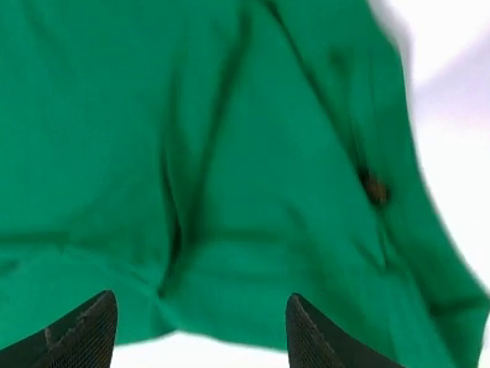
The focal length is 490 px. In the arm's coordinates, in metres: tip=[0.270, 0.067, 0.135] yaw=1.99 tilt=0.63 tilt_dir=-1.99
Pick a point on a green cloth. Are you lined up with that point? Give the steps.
Green cloth: at (55, 125)
Where the gripper would land if lowered vertically: (310, 194)
Error right in the picture ≈ -0.163 m
Error up in the picture ≈ 0.021 m
Picture right, in the arm's axes = (cos(yaw), sin(yaw)) = (cos(1.99), sin(1.99)) = (-0.407, 0.913)
Picture up, in the arm's axes = (-sin(yaw), cos(yaw)) = (-0.913, -0.407)
Move = error right * picture right + error up * picture up = -0.163 * (-0.407, 0.913) + 0.021 * (-0.913, -0.407) = (0.047, -0.157) m
Goal = tip + move = (0.270, 0.067) + (0.047, -0.157) = (0.317, -0.090) m
Length of the move = sqrt(0.047^2 + (-0.157)^2) = 0.164 m
Lined up (within 0.02 m)? 0.164 >= 0.02, so no
